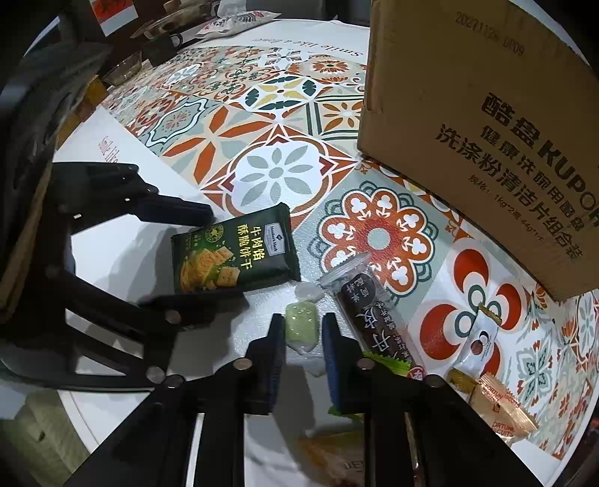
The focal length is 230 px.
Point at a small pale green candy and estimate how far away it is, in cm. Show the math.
Position in the image: (300, 315)
Opposite edges: (301, 301), (302, 352)
Apparent span = sqrt((302 - 301)**2 + (352 - 301)**2) = 51 px
Real span ~ 2.9 cm
Depth = focal length * real span / apparent span = 230 * 2.9 / 51 = 13.1 cm
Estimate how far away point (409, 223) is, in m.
0.145
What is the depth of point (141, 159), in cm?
20.2
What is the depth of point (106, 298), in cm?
6.8
